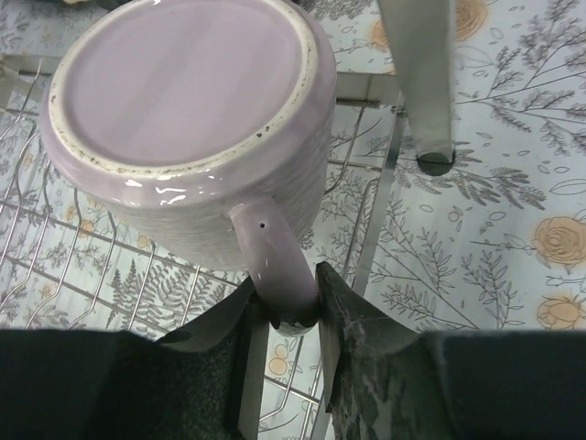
Ignoring horizontal offset, is the handle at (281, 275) down or up from the mauve mug in the frame?

Down

left or right: which way should the mauve mug move to be centred horizontally in the shot?

Right

Can you tell me if the mauve mug is right or left of the handle in this shot?

Left

Would the fingertips end up short of the mauve mug if the gripper moved forward exactly 0.04 m? (Y/N)

N

